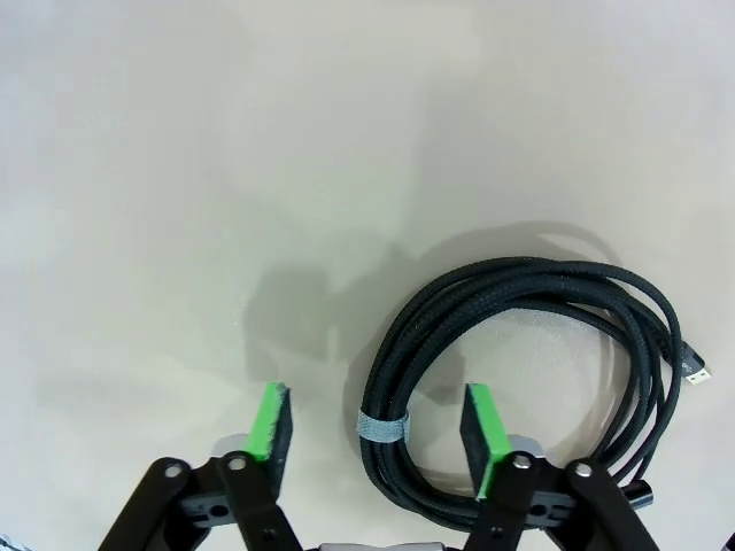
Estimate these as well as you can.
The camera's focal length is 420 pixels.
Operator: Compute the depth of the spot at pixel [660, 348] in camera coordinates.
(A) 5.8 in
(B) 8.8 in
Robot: (A)
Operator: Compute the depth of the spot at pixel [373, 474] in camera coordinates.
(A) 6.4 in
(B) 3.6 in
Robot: (A)
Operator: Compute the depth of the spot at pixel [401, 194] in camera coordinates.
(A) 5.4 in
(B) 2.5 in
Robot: (A)
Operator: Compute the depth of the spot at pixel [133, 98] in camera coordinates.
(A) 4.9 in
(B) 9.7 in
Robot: (A)
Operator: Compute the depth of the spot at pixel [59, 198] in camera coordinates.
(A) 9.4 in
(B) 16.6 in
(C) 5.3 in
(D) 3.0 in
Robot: (C)
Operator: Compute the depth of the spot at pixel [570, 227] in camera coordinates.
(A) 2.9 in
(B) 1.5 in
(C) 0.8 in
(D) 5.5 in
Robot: (D)
